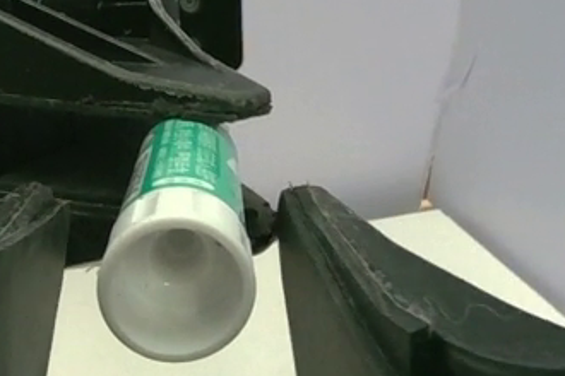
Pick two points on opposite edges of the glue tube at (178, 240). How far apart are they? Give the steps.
Physical span ~ 1.7 cm
Endpoints: (110, 240), (247, 240)
Span in pixels = 247 - 110 = 137 px
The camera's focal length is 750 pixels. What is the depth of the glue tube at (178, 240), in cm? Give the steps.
Depth = focal length * physical span / span in pixels = 750 * 1.7 / 137 = 9.3 cm
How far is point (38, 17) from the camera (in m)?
0.18
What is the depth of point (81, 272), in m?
0.71
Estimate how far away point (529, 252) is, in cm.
72.0
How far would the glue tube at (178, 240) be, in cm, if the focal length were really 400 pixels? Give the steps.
Depth = focal length * physical span / span in pixels = 400 * 1.7 / 137 = 5.0 cm
